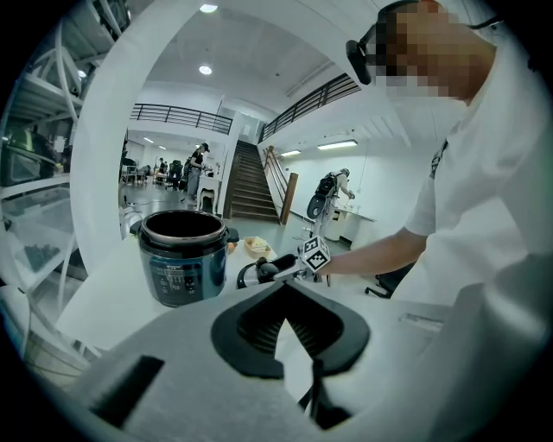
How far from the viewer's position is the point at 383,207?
2261 mm

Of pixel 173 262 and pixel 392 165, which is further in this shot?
pixel 392 165

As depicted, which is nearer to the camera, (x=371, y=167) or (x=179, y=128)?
(x=371, y=167)

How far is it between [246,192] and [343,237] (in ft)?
8.990

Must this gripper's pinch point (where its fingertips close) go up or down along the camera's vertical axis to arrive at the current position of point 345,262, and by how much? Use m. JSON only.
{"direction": "down", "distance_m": 0.090}

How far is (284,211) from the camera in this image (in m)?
3.185

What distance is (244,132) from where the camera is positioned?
17.148ft

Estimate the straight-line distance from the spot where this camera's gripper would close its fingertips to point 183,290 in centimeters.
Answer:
27.3

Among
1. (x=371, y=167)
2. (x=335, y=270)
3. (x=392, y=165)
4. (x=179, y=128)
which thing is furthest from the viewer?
(x=179, y=128)

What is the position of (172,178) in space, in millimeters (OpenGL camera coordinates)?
(-3956, 1491, -3887)

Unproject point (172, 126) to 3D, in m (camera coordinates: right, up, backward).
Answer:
(-4.441, 3.823, -3.781)

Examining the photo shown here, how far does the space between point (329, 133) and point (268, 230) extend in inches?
112.69

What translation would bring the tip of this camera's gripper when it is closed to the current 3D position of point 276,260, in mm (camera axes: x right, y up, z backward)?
(-19, -100, -354)

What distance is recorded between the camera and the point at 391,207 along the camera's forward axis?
211.2cm

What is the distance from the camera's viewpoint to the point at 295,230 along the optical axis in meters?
3.027

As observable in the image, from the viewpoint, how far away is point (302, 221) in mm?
3946

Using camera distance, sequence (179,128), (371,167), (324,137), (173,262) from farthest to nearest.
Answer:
(179,128), (324,137), (371,167), (173,262)

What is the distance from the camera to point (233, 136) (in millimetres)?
2266

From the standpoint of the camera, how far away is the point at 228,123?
4.779m

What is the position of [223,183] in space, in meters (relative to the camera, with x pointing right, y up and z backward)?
(-1.091, 0.682, -2.356)

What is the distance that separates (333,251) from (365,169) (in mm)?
2054

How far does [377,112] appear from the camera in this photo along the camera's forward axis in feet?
4.759

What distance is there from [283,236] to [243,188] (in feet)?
6.042

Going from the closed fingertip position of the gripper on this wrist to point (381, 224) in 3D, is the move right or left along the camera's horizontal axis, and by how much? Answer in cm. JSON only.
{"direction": "right", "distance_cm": 206.7}

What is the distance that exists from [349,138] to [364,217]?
2.083 m

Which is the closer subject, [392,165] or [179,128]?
[392,165]

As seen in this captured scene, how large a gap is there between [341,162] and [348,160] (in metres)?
0.216
